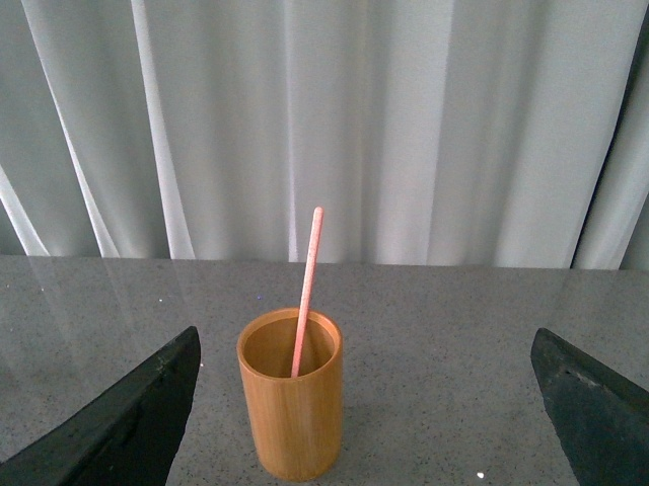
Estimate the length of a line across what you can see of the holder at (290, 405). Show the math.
Actual span ≈ 7.5 cm
Edges: (245, 394), (341, 394)
Span in pixels = 341 - 245 = 96 px
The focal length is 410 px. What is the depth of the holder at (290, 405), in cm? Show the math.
Depth = focal length × actual span / span in pixels = 410 × 7.5 / 96 = 32.0 cm
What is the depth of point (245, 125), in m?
0.580
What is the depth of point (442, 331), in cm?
51.9
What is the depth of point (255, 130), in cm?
58.4
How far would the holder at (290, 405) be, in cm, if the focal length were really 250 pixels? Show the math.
Depth = focal length × actual span / span in pixels = 250 × 7.5 / 96 = 19.5 cm
